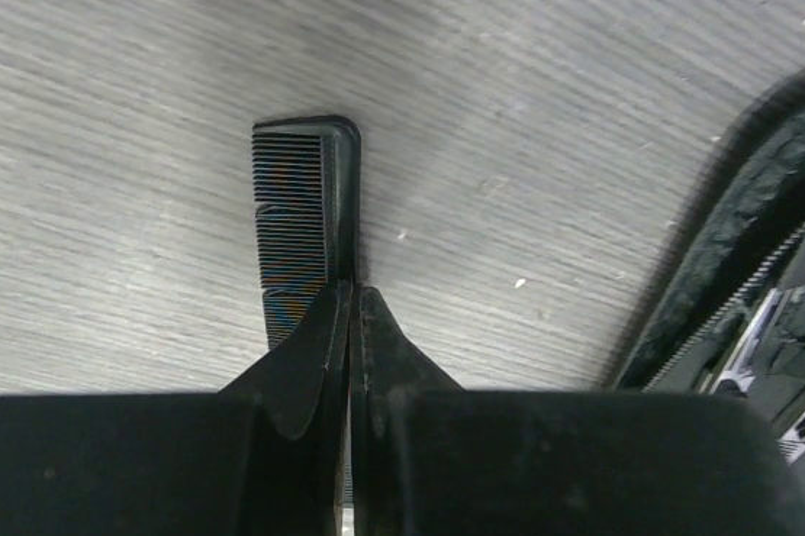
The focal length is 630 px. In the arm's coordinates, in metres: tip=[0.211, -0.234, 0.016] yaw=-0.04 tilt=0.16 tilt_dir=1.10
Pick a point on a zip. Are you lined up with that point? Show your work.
Zip: pixel (760, 277)
Spot straight below the gripper: (343, 299)
Offset right in the image: about 0.094 m
Offset up in the image: about 0.011 m
Image right, in the arm's axes = (cos(yaw), sin(yaw)) = (cos(-0.04), sin(-0.04)) = (0.999, -0.040)
Image up, in the arm's axes = (-sin(yaw), cos(yaw)) = (0.040, 0.999)
Move = offset right * image right + offset up * image up = 0.094 * (0.999, -0.040) + 0.011 * (0.040, 0.999) = (0.094, 0.007) m
Target = tip + move = (0.211, -0.234) + (0.094, 0.007) = (0.305, -0.227) m
Length of the move = sqrt(0.094^2 + 0.007^2) = 0.094 m
Lined up (within 0.02 m)? 0.094 >= 0.02, so no
